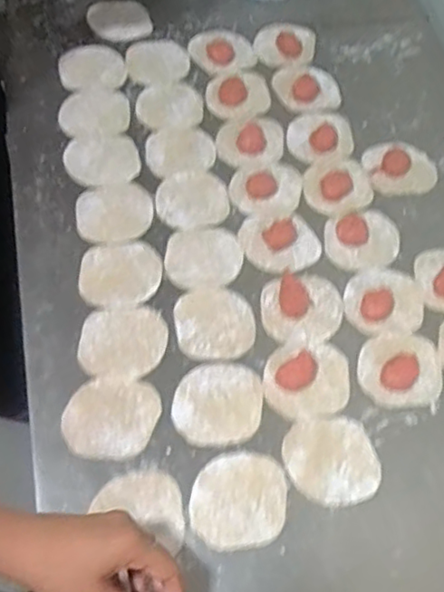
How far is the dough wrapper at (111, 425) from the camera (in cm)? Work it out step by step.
Edge pixels: (61, 417), (160, 417)
Physical span ≈ 9.3 cm
Span in the image = 160 − 61 = 99 px
Focal length ≈ 620 px
Distance = focal length × physical span / span in the image = 620 × 9.3 / 99 = 58.2 cm
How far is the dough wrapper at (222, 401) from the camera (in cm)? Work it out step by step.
Edge pixels: (171, 406), (263, 406)
Physical span ≈ 8.8 cm
Span in the image = 263 − 171 = 92 px
Distance = focal length × physical span / span in the image = 620 × 8.8 / 92 = 59.3 cm
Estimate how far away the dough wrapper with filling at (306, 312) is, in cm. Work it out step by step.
Edge pixels: (259, 308), (342, 308)
Physical span ≈ 8.8 cm
Span in the image = 342 − 259 = 83 px
Distance = focal length × physical span / span in the image = 620 × 8.8 / 83 = 65.7 cm
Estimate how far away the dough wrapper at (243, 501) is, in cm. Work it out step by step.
Edge pixels: (236, 451), (236, 551)
Physical span ≈ 8.9 cm
Span in the image = 551 − 451 = 100 px
Distance = focal length × physical span / span in the image = 620 × 8.9 / 100 = 55.2 cm
